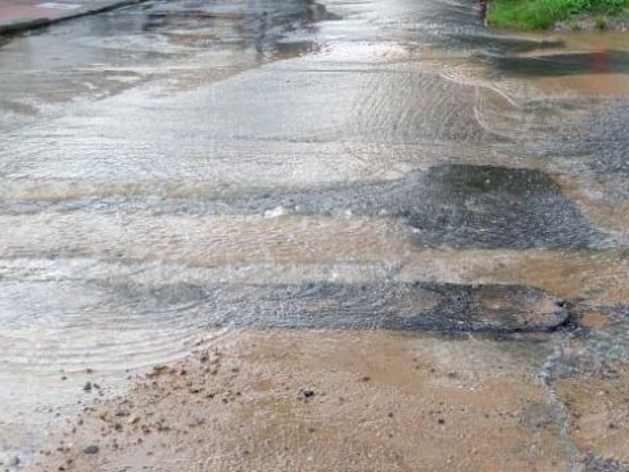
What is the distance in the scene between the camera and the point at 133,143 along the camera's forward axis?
8927 mm

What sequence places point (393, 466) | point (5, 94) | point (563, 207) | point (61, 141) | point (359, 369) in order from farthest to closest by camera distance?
point (5, 94), point (61, 141), point (563, 207), point (359, 369), point (393, 466)

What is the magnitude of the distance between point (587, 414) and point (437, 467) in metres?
0.75

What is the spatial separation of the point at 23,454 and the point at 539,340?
2362 mm

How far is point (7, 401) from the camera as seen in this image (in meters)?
4.54

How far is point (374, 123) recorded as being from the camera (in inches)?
367

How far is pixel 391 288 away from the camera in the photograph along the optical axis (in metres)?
5.58

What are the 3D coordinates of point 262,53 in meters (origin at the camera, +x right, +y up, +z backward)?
(-0.69, 2.44, -13.90)

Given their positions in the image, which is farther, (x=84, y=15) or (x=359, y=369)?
(x=84, y=15)

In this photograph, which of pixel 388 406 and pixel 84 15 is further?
pixel 84 15

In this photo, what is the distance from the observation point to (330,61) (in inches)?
508

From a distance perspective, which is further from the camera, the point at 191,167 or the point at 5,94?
the point at 5,94

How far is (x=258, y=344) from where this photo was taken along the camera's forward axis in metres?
4.97

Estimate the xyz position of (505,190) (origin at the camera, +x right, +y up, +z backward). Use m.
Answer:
(1.35, 0.32, -7.29)

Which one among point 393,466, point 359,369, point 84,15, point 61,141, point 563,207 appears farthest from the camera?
point 84,15

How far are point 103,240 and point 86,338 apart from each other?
1.51 meters

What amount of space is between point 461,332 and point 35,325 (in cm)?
213

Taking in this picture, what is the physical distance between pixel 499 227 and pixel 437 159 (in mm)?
1663

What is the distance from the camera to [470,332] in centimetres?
502

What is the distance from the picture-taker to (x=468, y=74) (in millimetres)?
11690

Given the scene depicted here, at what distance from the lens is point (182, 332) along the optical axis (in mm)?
5137

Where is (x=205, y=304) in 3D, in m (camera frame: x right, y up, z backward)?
(-0.56, -0.35, -5.46)

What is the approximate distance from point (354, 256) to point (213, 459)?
2.24m
